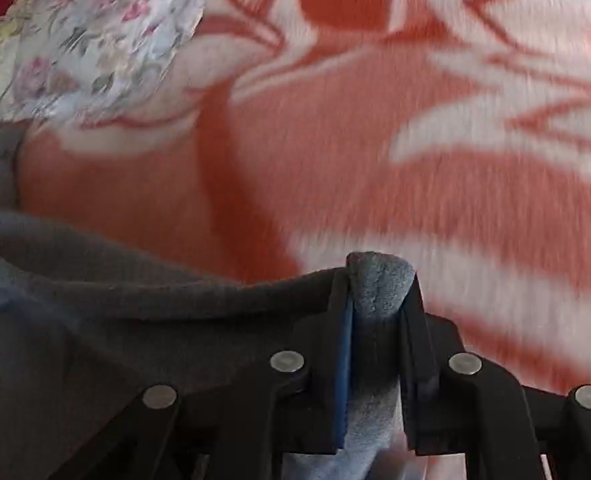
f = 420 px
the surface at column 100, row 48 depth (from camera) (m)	0.46
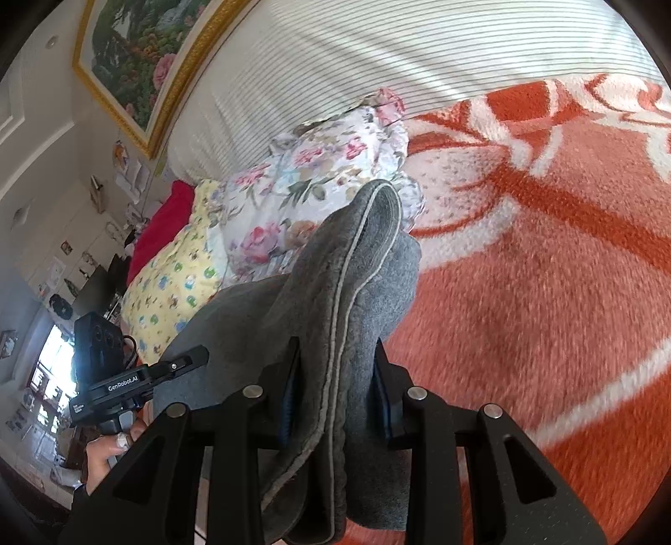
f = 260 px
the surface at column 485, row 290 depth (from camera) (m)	0.20
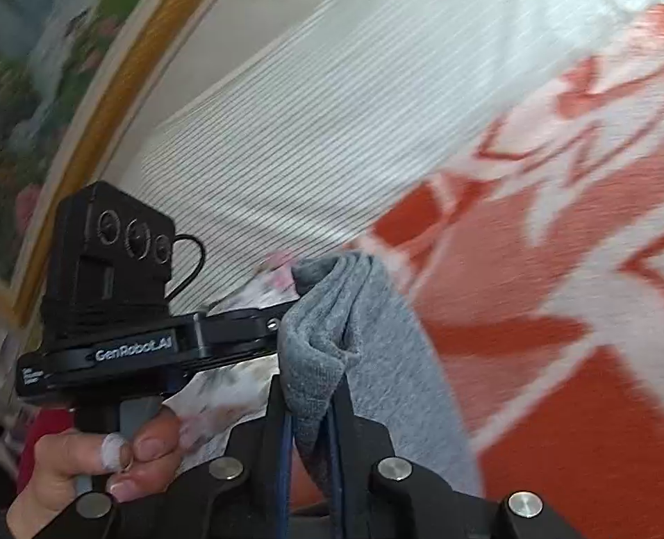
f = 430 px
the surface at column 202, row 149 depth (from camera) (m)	0.64
